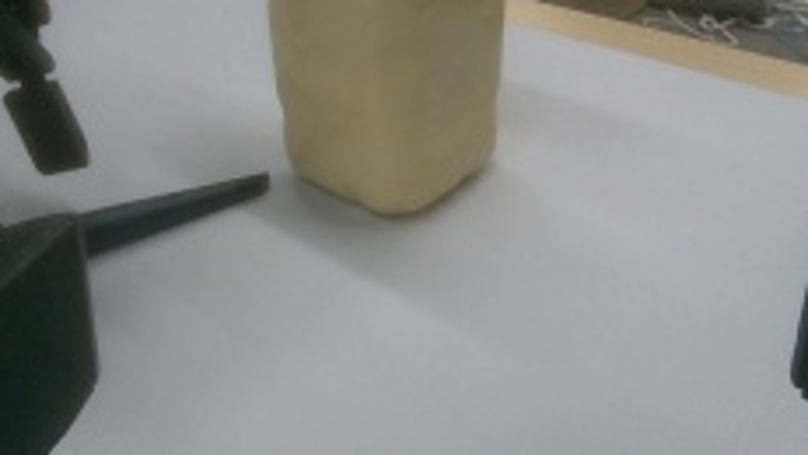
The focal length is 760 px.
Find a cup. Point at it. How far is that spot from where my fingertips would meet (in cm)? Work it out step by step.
Where the fingertips would meet: pixel (430, 233), depth ≈ 11.2 cm
Cup: pixel (358, 106), depth ≈ 30.7 cm
Ahead = object depth − fingertip depth = 30.7 − 11.2 = 19.5 cm
Right of the fingertips ≈ -1.3 cm
Down from the fingertips ≈ -3.9 cm
Total distance = √(ahead² + right² + down²) = √(19.5² + (-1.3)² + (-3.9)²) = 19.9 cm
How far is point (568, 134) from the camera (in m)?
0.391
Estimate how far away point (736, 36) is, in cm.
207.7
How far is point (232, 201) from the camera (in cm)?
35.0
